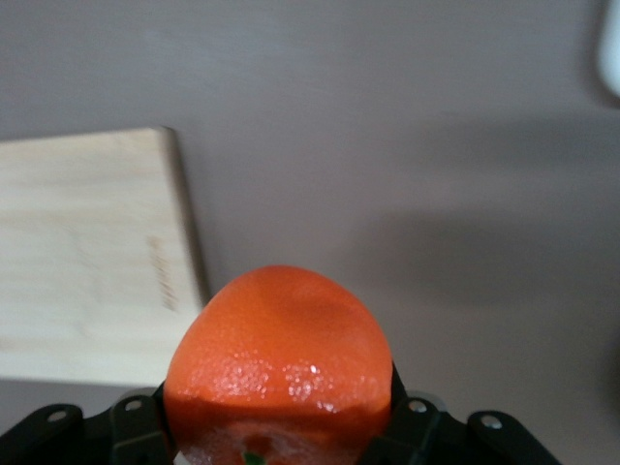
How far is the orange at (281, 359) from where the picture was taken?
A: 0.105 m
B: 0.066 m
C: 0.042 m
A
How far is the point at (367, 351) from where the picture was taken?
A: 0.299 m
B: 0.485 m
C: 0.114 m
D: 0.185 m
C
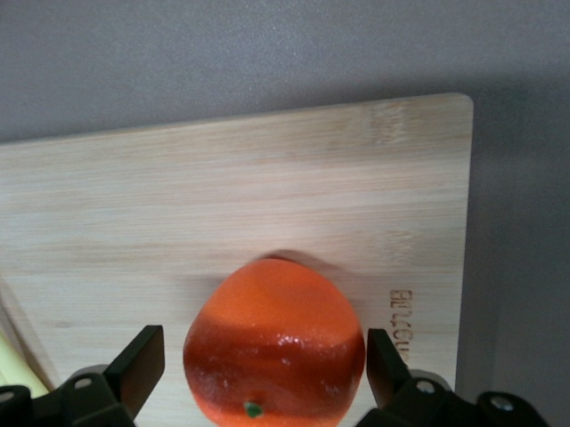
How far is the cutting board at (223, 197) from where the picture was taken?
A: 0.346 m
B: 0.749 m
C: 0.160 m
D: 1.622 m
C
How far is the orange at (274, 353) from where the picture was taken?
A: 0.053 m
B: 0.080 m
C: 0.120 m
D: 0.036 m
C
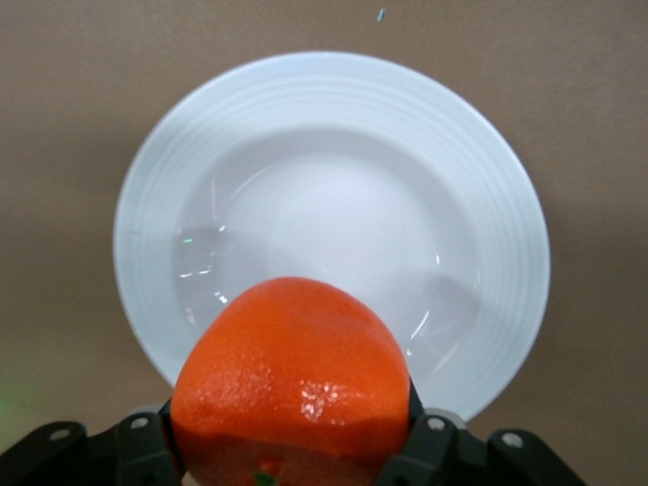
How far is the point at (45, 251) from where the picture was taken?
A: 0.252 m
B: 0.131 m
A
How far is the orange at (293, 385) from where the picture was taken?
A: 0.062 m
B: 0.104 m
C: 0.036 m
D: 0.177 m
B
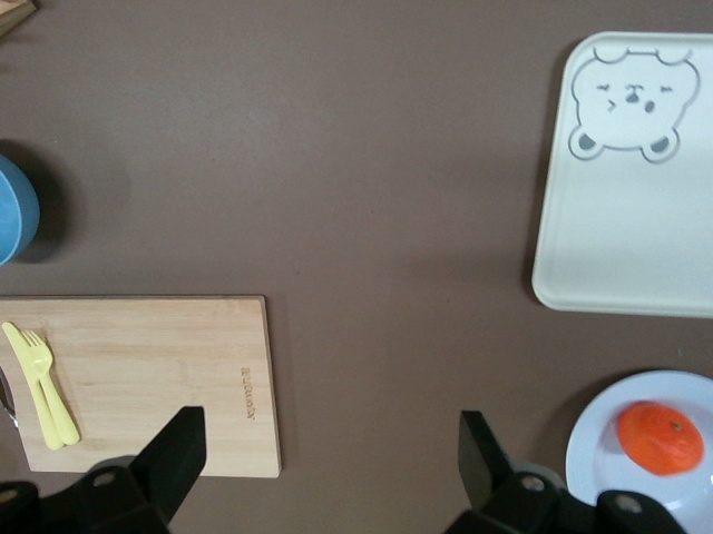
How far is the wooden board at (145, 367) from where the picture was taken?
A: 0.251 m
B: 0.125 m
C: 0.062 m
D: 0.504 m
D
How far is the point at (401, 265) from where the picture was taken?
A: 0.240 m
B: 0.465 m
C: 0.124 m
B
